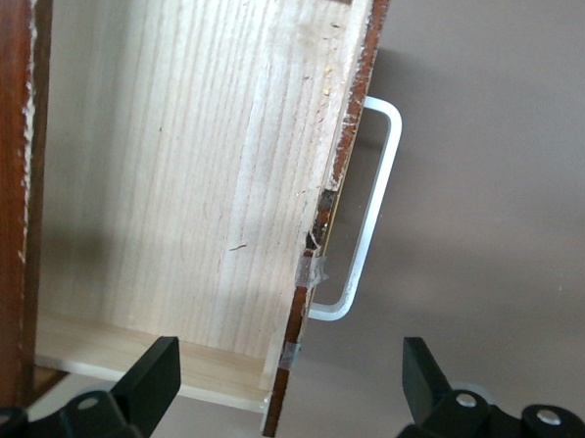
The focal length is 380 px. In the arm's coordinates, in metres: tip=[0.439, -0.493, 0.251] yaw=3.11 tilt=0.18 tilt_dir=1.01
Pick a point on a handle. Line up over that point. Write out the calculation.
Handle: pixel (336, 311)
Going straight down, the gripper lands at: (311, 274)
Offset right in the picture ≈ 0.013 m
Offset up in the picture ≈ -0.046 m
Picture right, in the arm's axes = (cos(yaw), sin(yaw)) = (cos(3.11), sin(3.11)) = (-1.000, 0.032)
Picture up, in the arm's axes = (-sin(yaw), cos(yaw)) = (-0.032, -1.000)
Move = offset right × picture right + offset up × picture up = 0.013 × (-1.000, 0.032) + (-0.046) × (-0.032, -1.000) = (-0.012, 0.046) m
Target = tip + move = (0.439, -0.493) + (-0.012, 0.046) = (0.427, -0.447) m
Distance to move = √((-0.012)² + 0.046²) = 0.048 m
Lined up already (within 0.02 m)? 0.048 ≥ 0.02, so no
